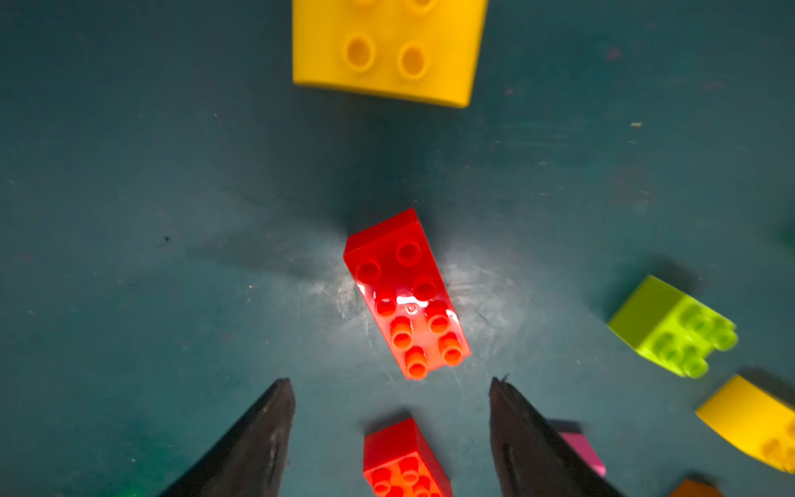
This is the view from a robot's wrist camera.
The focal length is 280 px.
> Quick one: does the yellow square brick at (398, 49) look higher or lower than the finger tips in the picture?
Higher
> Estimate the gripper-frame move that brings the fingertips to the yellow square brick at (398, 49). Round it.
Right: 0 inches, up: 4 inches and forward: 1 inch
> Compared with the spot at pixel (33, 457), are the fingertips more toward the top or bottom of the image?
Top
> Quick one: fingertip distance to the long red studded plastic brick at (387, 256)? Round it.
2 inches
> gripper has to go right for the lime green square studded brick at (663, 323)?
Yes
